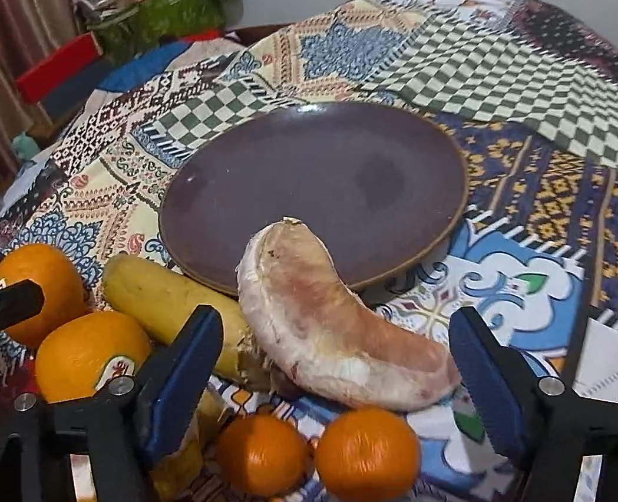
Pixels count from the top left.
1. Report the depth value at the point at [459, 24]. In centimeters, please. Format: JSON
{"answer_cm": 36.3}
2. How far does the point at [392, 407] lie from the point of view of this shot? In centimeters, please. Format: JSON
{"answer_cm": 12.2}
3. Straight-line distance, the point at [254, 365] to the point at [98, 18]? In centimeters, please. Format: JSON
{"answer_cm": 180.5}
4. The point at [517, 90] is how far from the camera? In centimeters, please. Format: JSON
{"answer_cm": 27.8}
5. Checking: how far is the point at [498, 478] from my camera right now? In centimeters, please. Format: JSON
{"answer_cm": 10.5}
